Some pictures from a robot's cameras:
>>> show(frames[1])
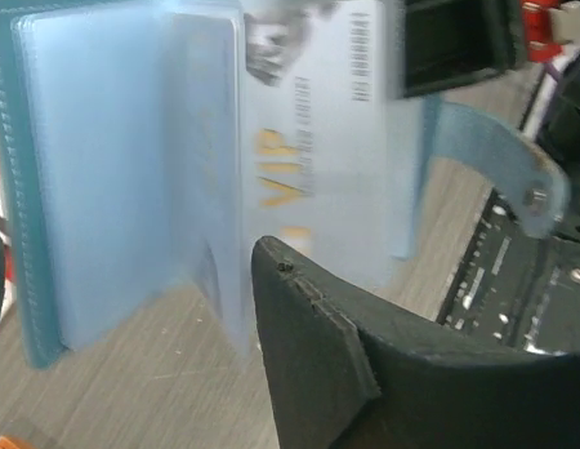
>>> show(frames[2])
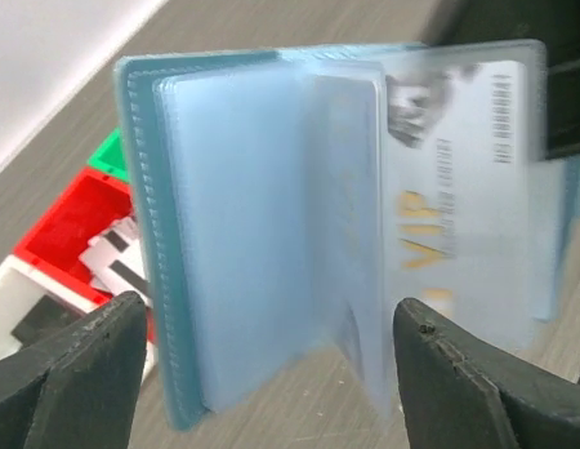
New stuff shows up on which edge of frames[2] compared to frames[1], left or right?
Left
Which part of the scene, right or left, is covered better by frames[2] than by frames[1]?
Left
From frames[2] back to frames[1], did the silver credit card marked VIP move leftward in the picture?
Yes
